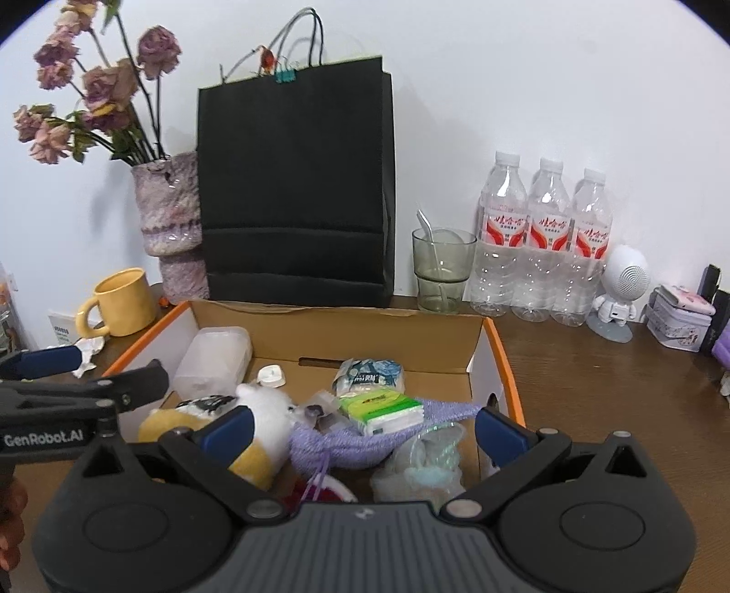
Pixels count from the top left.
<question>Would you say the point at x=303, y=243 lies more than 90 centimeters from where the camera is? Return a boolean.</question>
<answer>false</answer>
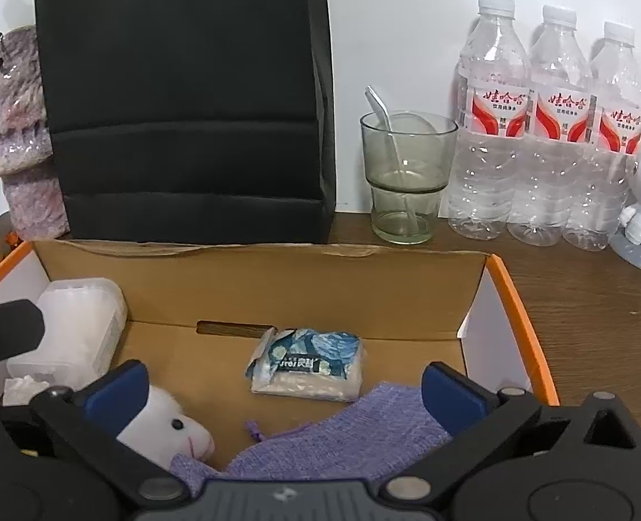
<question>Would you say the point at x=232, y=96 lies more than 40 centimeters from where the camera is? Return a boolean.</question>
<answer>false</answer>
